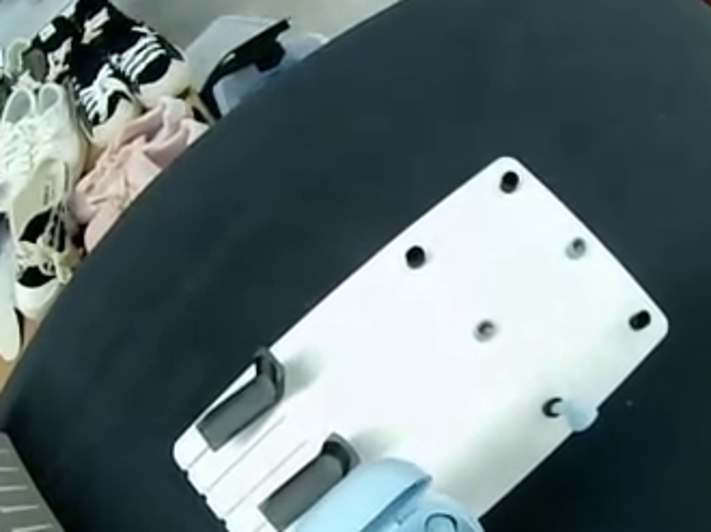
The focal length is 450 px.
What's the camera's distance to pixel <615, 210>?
0.278 m
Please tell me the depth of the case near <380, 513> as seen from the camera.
0.091 m
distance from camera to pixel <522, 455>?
0.230 m
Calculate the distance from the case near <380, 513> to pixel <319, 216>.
0.238 m
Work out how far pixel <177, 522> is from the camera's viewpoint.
0.259 m
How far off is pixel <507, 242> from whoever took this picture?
0.274 m
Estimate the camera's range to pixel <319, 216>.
0.309 m
